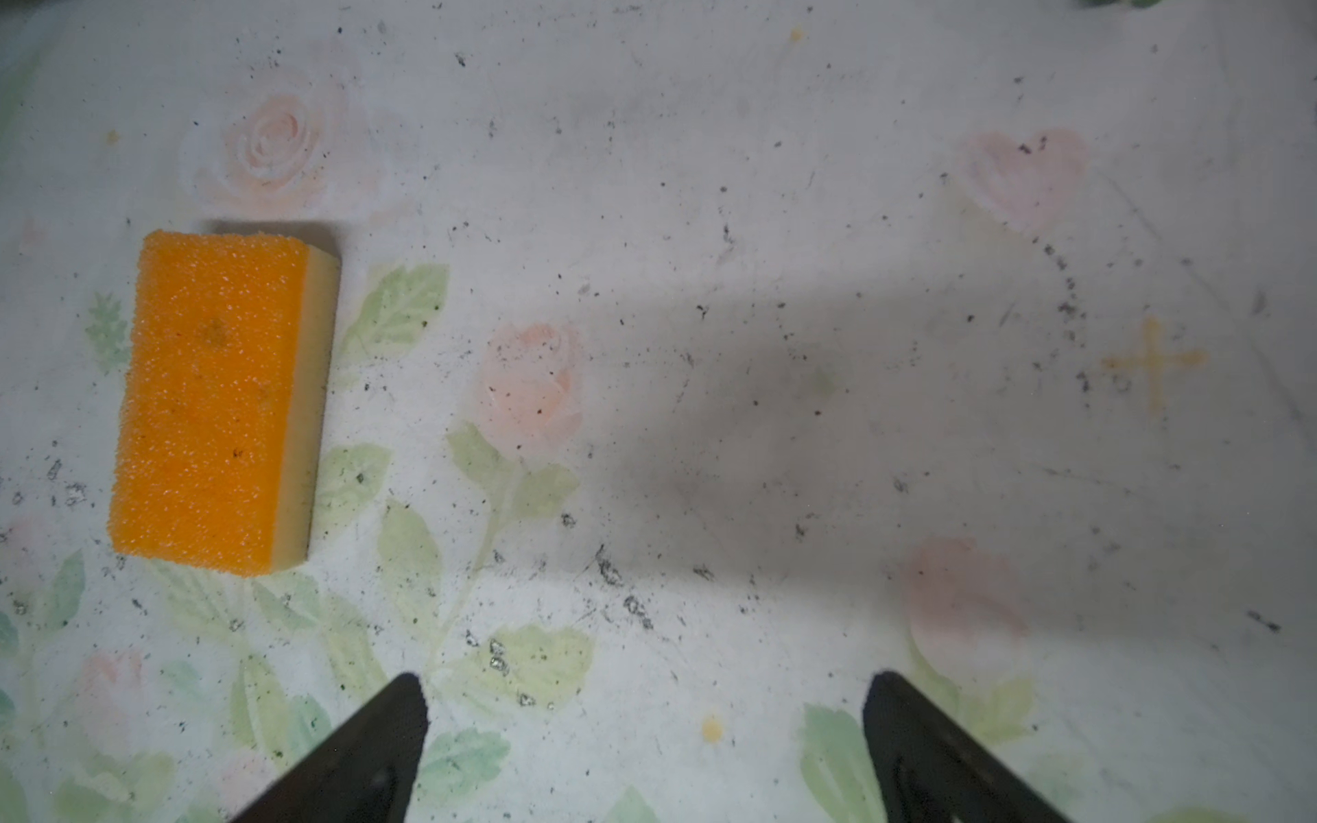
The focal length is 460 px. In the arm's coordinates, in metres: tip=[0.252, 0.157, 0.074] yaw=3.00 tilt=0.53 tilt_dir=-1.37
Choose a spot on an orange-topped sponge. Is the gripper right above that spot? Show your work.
Orange-topped sponge: pixel (221, 415)
Where the gripper would land: (677, 597)
Offset right in the picture ~ -0.166 m
Offset up in the picture ~ 0.060 m
Picture right, in the arm's axes = (cos(yaw), sin(yaw)) = (cos(3.00), sin(3.00)) = (-0.990, 0.141)
Picture up, in the arm's axes = (-sin(yaw), cos(yaw)) = (-0.141, -0.990)
Move = offset right * picture right + offset up * picture up = -0.166 * (-0.990, 0.141) + 0.060 * (-0.141, -0.990) = (0.156, -0.083) m
Target = tip + move = (0.252, 0.157) + (0.156, -0.083) = (0.408, 0.074) m
Length of the move = sqrt(0.156**2 + (-0.083)**2) = 0.177 m
Lined up (within 0.02 m)? 0.177 >= 0.02, so no
